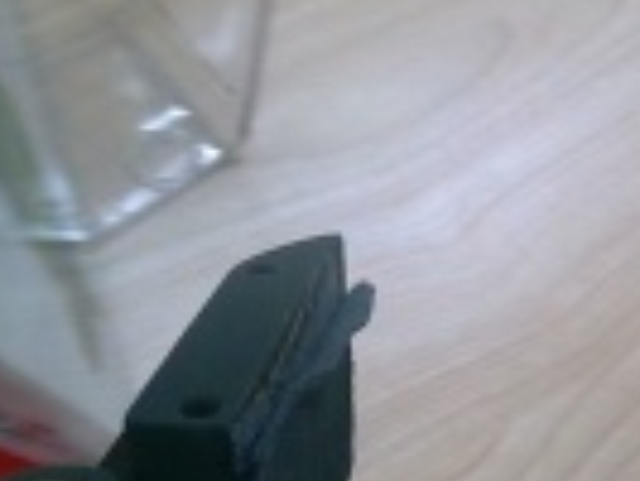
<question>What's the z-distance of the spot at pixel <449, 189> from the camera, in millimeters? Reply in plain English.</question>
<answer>From the lens, the spot at pixel <449, 189> is about 273 mm away.</answer>
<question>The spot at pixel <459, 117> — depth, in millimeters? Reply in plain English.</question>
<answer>The range from the camera to the spot at pixel <459, 117> is 281 mm.</answer>
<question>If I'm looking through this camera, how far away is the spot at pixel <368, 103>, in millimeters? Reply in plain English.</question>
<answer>The range from the camera to the spot at pixel <368, 103> is 279 mm.</answer>
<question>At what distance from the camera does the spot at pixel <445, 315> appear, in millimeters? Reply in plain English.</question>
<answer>The spot at pixel <445, 315> lies at roughly 262 mm from the camera.</answer>
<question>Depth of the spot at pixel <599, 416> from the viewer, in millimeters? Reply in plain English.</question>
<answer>The spot at pixel <599, 416> has a depth from the camera of 257 mm.</answer>
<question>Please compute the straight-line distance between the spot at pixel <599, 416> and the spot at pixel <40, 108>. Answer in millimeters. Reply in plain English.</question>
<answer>Measured point to point, the spot at pixel <599, 416> and the spot at pixel <40, 108> are 156 mm apart.</answer>
